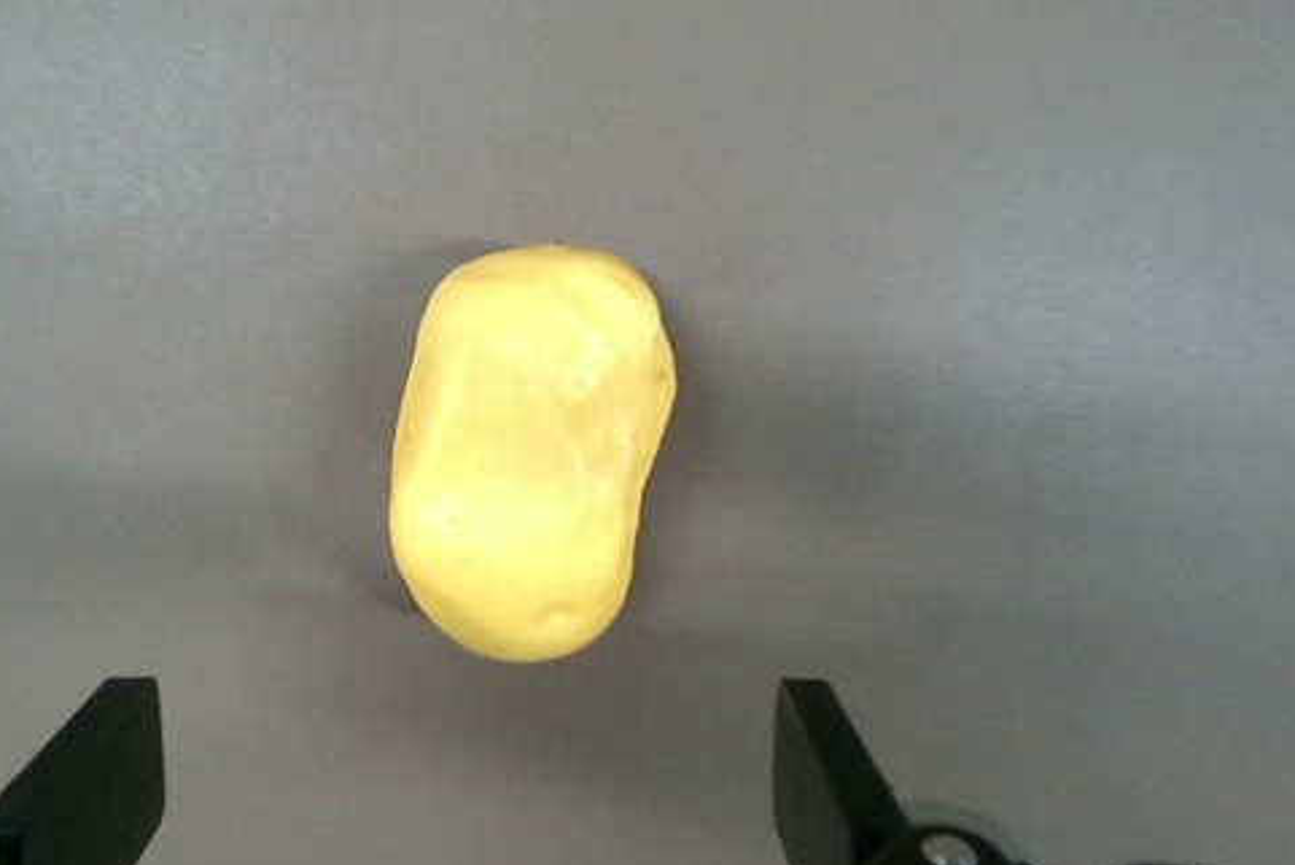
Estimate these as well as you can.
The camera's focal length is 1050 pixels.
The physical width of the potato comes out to 5.2 cm.
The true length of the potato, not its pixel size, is 8.5 cm.
